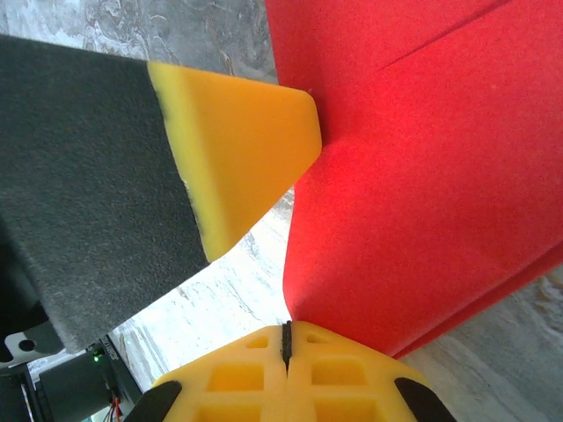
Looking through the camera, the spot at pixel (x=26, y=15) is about 301 mm away.
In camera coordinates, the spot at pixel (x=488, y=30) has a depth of 54 mm.
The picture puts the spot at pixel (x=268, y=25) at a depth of 89 mm.
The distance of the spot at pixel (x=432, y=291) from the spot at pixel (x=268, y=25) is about 75 mm.
